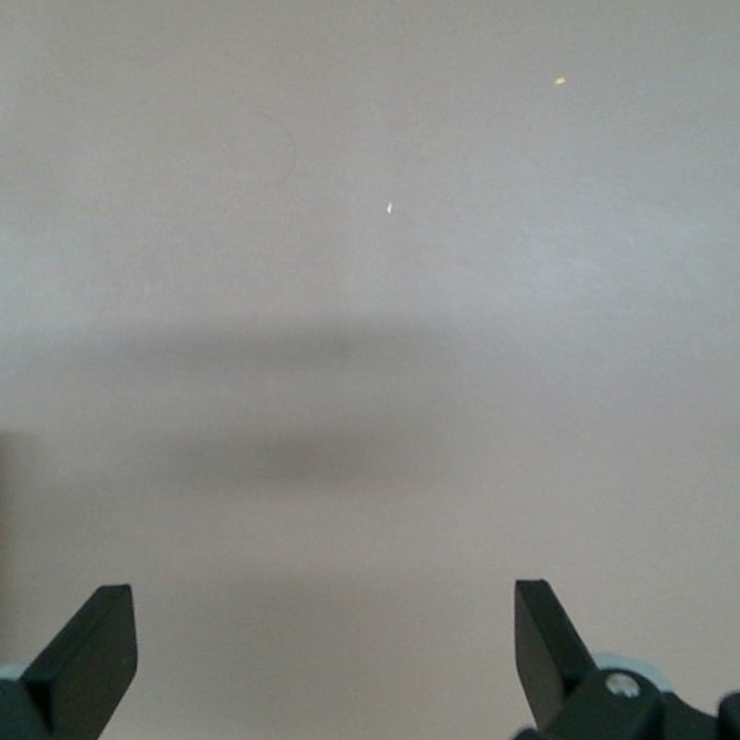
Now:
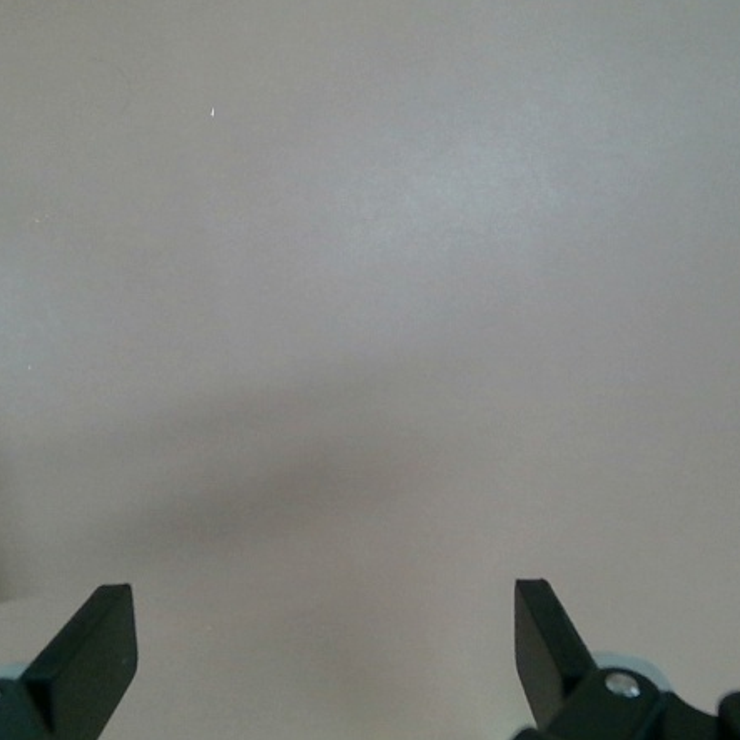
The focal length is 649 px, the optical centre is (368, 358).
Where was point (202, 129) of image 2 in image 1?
[372, 224]
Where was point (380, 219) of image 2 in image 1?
[566, 383]
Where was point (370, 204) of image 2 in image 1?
[558, 362]
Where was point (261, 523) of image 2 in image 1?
[327, 708]
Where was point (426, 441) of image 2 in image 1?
hidden
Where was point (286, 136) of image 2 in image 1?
[473, 255]
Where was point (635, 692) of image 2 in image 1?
on the gripper
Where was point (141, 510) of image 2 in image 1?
[187, 654]
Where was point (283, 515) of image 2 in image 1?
[356, 706]
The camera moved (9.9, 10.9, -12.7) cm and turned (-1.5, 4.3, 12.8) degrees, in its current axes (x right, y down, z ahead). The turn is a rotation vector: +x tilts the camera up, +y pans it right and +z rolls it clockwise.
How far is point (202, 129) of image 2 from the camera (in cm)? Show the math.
Match in image 1: (372, 224)
Lens distortion: small
With the camera's turn undone = (372, 224) rotated by (1.5, -4.3, -12.8) degrees = (291, 214)
Parallax in x = 291 − 202 = 89 px
Pixels from centre = 291 − 368 = -77 px
Depth = (focal length × move right − pixels from centre × move ahead) / parallax = (649 × 9.9 − (-77) × (-12.7)) / 89 = (6425.1 − 977.9) / 89 = 5447.2 / 89 = 61.2 cm
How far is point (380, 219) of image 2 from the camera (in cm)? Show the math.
Match in image 1: (566, 383)
Lens distortion: small
With the camera's turn undone = (566, 383) rotated by (1.5, -4.3, -12.8) degrees = (513, 328)
Parallax in x = 513 − 380 = 133 px
Pixels from centre = 513 − 368 = 145 px
Depth = (focal length × move right − pixels from centre × move ahead) / parallax = (649 × 9.9 − 145 × (-12.7)) / 133 = (6425.1 − (-1841.5)) / 133 = 8266.6 / 133 = 62.2 cm
